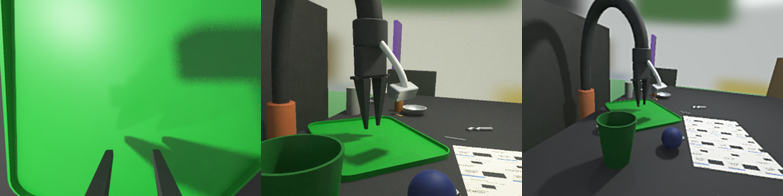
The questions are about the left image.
the tray at column 131, row 94 camera distance: 115 mm.
closer: point column 180, row 177 or point column 36, row 3: Point column 36, row 3.
nearer to lens (point column 146, row 118 / point column 94, row 28): Point column 94, row 28.
point column 25, row 1 distance from viewpoint: 92 mm.
depth of point column 144, row 19: 93 mm.
3D distance between point column 146, row 118 and the tray at column 131, row 94: 27 mm.
true distance point column 36, row 3 to point column 180, row 177: 199 mm.
